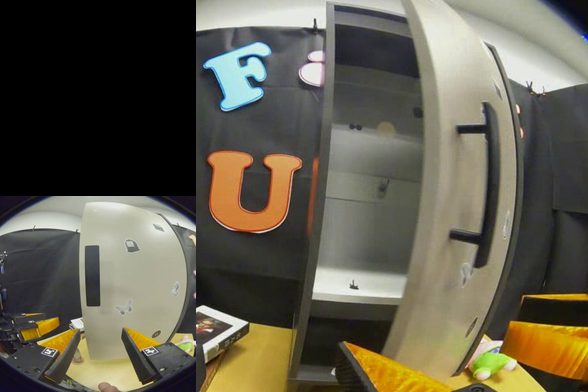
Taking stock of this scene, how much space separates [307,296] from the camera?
35.5 centimetres

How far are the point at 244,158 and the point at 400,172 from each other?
1.600 ft

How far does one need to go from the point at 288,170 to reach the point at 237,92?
0.38 m

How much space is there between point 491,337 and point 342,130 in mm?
1228

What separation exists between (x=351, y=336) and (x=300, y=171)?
0.56 meters

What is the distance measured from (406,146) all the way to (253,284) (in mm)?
665

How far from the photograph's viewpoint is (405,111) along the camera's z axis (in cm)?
71.4

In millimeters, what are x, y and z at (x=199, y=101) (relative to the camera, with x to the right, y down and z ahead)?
(-618, -420, 705)

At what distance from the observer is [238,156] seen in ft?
2.41

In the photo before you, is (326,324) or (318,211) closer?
(318,211)

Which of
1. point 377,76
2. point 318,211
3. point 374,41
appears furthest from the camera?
point 377,76

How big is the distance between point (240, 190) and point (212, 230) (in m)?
0.18

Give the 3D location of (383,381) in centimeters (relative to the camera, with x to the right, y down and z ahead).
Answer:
(0.6, 9.5, 9.8)

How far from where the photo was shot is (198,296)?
0.66m

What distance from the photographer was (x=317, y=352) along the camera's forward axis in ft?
1.46

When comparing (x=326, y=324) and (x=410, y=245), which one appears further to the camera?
(x=410, y=245)

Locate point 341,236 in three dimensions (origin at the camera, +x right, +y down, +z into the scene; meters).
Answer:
(-0.125, 0.115, 0.647)

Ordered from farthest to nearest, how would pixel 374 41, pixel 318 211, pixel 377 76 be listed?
pixel 377 76, pixel 374 41, pixel 318 211

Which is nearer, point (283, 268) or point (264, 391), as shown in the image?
point (264, 391)

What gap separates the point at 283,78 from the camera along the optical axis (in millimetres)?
816

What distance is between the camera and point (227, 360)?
0.45 m

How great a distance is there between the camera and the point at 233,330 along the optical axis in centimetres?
44.9

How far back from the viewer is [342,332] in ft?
1.82
